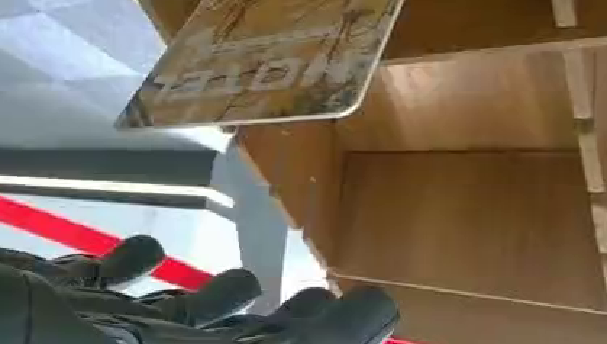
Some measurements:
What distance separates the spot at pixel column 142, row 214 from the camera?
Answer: That's 371.1 cm.
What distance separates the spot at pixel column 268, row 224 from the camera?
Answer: That's 135.0 cm.
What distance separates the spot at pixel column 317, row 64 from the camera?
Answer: That's 11.1 cm.
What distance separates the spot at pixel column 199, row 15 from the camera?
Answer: That's 14.6 cm.
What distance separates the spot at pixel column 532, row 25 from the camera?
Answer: That's 13.8 cm.
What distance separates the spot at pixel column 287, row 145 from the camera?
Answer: That's 22.7 cm.
